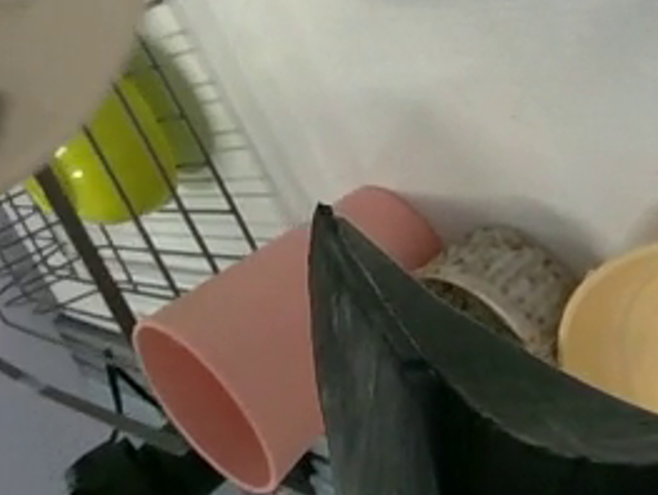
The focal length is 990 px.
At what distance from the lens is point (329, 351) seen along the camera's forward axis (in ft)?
0.427

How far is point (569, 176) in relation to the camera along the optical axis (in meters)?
0.378

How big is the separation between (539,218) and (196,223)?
0.279 metres

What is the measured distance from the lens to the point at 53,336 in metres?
1.020

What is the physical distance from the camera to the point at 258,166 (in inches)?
20.98

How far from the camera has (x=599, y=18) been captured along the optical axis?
1.066 feet

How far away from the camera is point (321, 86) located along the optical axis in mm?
449

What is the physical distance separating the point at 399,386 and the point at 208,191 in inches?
19.85

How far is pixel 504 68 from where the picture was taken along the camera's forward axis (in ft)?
1.201

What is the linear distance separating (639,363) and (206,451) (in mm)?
186

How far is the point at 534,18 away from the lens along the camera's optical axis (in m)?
0.342

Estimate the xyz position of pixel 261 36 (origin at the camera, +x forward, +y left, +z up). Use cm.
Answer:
(45.9, 3.2, 10.0)

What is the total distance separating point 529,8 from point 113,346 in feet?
2.149

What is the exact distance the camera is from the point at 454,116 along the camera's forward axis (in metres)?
0.402

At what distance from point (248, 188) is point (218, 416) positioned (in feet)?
0.472

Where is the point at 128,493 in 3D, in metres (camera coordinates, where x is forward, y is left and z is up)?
(0.706, 0.142, -0.172)

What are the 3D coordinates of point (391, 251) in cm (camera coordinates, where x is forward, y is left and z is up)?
(44.5, -2.6, -0.1)
